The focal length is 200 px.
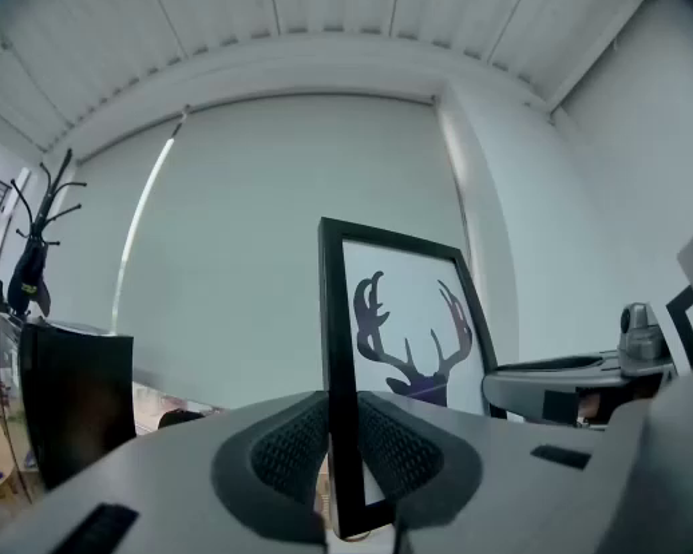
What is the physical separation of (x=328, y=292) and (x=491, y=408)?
168 millimetres

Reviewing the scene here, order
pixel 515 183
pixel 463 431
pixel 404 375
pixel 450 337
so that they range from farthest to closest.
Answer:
pixel 515 183, pixel 450 337, pixel 404 375, pixel 463 431

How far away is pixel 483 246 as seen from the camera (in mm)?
810

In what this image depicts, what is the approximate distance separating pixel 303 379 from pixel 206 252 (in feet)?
2.181

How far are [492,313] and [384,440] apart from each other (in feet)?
2.892

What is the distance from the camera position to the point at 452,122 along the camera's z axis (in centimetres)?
100.5

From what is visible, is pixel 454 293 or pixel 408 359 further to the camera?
pixel 454 293

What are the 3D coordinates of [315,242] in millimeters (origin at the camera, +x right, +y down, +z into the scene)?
(-127, -140, 808)

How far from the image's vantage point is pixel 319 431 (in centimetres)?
8.6

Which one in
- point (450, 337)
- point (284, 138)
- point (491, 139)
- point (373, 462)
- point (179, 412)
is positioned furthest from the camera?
point (284, 138)

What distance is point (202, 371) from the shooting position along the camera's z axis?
2.081 feet

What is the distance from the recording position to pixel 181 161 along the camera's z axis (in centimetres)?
89.6

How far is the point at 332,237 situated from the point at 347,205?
77.8cm

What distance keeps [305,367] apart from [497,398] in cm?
65.6

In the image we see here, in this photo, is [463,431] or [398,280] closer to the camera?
[463,431]

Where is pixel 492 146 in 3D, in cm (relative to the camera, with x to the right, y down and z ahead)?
(68.3, -62.2, 75.0)

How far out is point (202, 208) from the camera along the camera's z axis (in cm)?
81.9

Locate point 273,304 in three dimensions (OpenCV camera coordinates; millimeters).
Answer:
(-276, 102, 730)

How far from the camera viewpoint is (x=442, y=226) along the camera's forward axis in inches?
34.73

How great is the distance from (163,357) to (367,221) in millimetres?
1054

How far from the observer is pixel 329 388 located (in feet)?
0.340

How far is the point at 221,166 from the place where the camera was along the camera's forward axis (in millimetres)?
891

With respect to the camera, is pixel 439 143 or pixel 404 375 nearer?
pixel 404 375
